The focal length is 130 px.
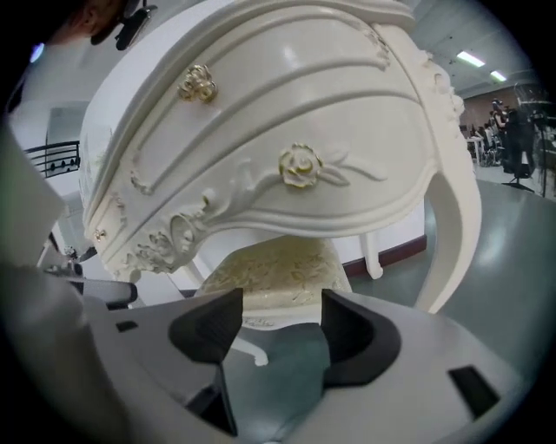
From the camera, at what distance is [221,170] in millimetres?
110

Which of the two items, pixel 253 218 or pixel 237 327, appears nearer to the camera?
pixel 237 327

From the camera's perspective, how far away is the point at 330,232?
0.11 metres

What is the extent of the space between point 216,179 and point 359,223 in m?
0.13

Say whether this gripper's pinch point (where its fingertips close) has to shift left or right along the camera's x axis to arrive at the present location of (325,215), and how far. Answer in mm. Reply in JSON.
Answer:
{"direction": "right", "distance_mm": 45}

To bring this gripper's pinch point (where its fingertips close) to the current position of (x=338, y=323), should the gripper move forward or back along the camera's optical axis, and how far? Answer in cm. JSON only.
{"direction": "back", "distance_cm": 4.2}

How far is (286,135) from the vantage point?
8.8cm

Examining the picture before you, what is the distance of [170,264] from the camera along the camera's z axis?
16.2 centimetres

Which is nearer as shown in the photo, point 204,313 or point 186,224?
point 204,313

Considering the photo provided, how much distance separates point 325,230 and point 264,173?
69mm

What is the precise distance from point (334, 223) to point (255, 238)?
581 mm

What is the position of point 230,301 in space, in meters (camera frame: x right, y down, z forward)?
(-0.031, 0.049, 0.073)

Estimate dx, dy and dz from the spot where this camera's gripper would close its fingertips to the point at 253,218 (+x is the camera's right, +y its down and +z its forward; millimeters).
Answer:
(-17, -58, 14)

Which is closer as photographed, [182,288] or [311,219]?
[311,219]

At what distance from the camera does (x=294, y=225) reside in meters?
0.11

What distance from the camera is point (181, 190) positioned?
12.5 cm

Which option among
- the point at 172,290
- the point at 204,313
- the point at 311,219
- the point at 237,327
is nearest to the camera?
the point at 204,313

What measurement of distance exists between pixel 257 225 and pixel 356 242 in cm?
63.3

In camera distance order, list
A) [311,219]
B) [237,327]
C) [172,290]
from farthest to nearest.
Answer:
1. [172,290]
2. [311,219]
3. [237,327]

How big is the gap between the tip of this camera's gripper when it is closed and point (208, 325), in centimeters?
6.3

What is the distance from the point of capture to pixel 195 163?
11.0cm

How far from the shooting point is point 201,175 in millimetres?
115

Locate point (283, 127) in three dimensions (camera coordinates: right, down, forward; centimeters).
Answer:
(0.3, -7.3, 8.6)

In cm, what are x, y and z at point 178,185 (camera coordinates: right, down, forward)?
(-11.3, -4.4, 12.2)

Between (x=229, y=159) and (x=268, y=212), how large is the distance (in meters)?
0.06

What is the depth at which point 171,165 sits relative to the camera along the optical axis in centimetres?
11.3

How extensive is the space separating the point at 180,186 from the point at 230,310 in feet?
0.45
